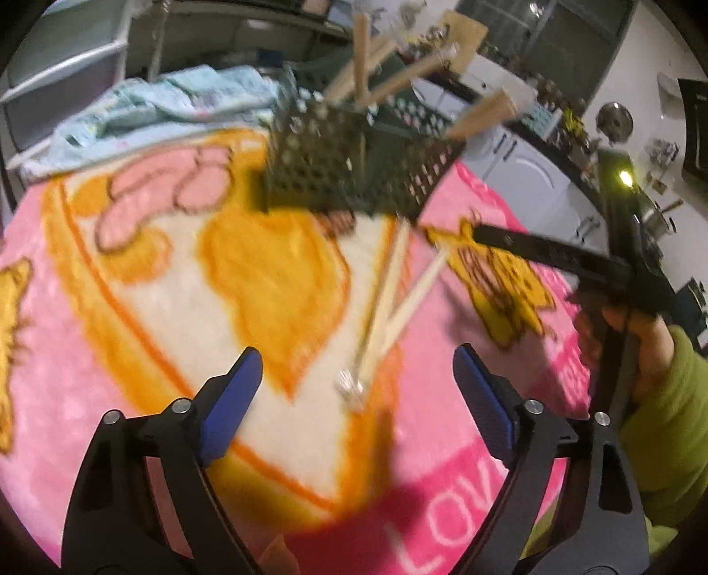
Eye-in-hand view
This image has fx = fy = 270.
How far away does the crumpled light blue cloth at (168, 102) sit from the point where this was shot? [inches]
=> It's 9.8 inches away.
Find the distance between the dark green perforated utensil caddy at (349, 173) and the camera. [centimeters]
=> Approximately 22.6 centimeters.
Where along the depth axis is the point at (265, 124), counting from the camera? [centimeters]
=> Somewhere near 32.9 centimeters.
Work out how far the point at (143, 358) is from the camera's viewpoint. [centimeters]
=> Looks like 11.6 centimeters.
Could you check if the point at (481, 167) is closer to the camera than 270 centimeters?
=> yes
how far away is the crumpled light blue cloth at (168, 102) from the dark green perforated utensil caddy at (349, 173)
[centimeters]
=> Close to 29.5 centimeters.
